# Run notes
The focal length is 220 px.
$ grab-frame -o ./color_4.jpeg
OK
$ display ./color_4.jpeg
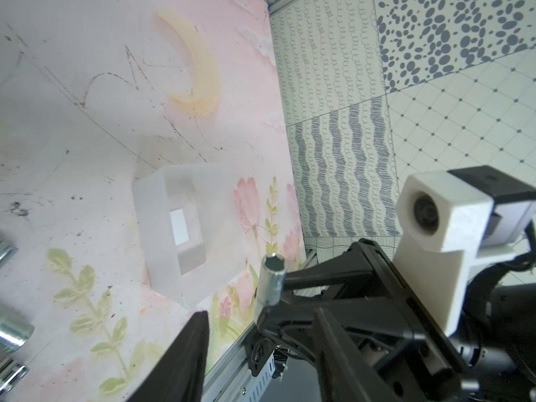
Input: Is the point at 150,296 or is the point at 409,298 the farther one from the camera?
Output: the point at 150,296
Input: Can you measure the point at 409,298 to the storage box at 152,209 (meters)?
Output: approx. 0.242 m
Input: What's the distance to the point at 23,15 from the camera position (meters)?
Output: approx. 0.195 m
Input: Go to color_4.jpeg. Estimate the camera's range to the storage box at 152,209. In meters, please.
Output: approx. 0.242 m
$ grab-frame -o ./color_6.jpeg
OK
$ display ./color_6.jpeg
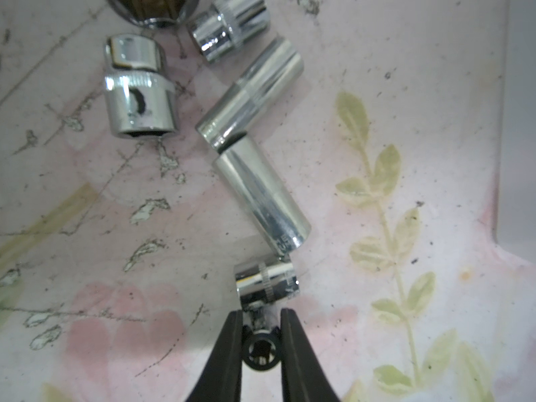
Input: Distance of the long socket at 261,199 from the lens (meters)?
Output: approx. 0.089 m
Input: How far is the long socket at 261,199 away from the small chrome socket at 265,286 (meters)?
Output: approx. 0.034 m
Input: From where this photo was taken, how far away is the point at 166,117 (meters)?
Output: approx. 0.079 m
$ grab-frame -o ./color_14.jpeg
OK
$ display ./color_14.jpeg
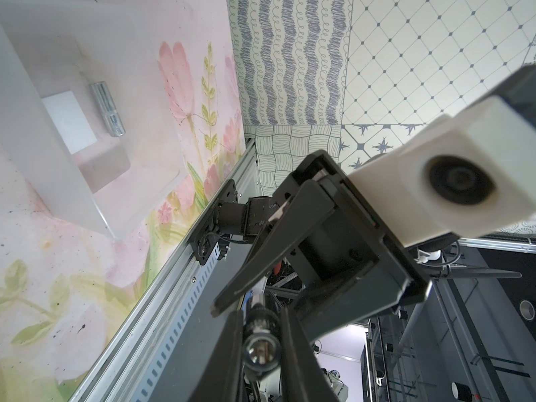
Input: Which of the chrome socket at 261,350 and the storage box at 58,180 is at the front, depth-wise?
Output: the chrome socket
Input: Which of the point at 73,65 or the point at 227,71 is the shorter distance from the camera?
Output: the point at 73,65
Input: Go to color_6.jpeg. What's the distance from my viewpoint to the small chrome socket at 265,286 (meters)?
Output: approx. 0.094 m
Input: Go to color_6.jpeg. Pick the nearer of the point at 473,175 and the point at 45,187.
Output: the point at 45,187
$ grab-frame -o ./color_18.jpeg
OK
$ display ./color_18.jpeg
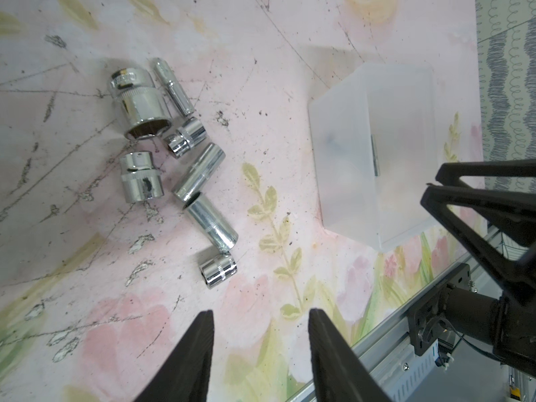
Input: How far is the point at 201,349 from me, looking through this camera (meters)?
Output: approx. 0.078 m
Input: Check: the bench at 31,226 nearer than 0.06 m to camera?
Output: no
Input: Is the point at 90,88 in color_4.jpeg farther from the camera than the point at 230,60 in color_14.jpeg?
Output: no
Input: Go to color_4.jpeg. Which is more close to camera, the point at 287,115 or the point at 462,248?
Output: the point at 462,248
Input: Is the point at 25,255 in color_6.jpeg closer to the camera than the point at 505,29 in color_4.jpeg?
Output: yes
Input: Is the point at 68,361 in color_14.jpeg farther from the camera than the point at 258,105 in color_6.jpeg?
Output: yes
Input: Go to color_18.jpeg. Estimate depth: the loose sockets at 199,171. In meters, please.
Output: approx. 0.167 m
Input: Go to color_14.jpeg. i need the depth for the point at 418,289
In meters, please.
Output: approx. 0.133 m
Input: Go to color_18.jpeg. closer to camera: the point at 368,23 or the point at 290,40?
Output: the point at 290,40
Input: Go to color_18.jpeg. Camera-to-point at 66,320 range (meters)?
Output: approx. 0.141 m
